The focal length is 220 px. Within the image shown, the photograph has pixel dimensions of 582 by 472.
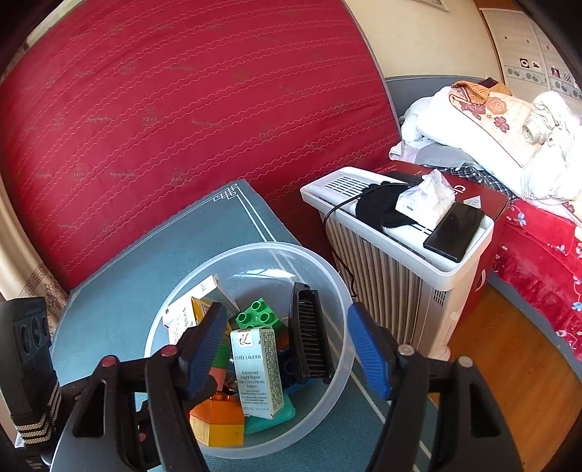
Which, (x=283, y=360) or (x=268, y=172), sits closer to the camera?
(x=283, y=360)

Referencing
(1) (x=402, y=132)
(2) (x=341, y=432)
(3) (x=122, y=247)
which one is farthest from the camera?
(1) (x=402, y=132)

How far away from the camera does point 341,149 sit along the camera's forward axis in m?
0.78

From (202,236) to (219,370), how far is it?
0.32 meters

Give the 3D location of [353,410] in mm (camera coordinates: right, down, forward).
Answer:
(51, 124, 132)

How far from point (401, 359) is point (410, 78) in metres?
1.48

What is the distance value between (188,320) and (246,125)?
0.64 metres

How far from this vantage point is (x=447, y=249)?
0.30 meters

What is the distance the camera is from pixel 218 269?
26.4cm

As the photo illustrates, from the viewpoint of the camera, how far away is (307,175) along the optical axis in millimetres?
767

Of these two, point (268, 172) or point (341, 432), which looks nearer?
point (341, 432)

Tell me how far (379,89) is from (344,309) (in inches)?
39.35

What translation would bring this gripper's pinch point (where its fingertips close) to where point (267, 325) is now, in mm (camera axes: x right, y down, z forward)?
(-16, 23, 39)

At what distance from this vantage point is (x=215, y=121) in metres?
0.59

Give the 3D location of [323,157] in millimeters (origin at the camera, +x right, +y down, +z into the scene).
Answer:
(137, -337, 764)

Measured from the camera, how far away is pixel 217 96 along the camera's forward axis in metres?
0.56

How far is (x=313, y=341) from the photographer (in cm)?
15.8

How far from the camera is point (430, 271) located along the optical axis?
30.3cm

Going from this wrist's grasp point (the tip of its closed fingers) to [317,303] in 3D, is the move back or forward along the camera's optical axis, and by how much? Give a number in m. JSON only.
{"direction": "forward", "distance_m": 0.063}

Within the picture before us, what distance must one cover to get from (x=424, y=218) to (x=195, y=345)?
16.03 inches

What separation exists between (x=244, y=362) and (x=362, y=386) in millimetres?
94

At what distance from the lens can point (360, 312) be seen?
0.11 meters

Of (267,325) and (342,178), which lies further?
(342,178)

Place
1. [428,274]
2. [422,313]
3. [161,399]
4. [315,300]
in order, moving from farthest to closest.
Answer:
[422,313], [428,274], [315,300], [161,399]

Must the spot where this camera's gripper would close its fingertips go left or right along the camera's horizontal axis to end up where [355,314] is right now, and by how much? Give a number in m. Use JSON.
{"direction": "right", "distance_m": 0.035}

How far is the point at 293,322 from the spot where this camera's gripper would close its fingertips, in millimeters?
45

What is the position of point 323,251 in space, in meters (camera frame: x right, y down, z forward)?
(0.150, 0.009, 0.900)
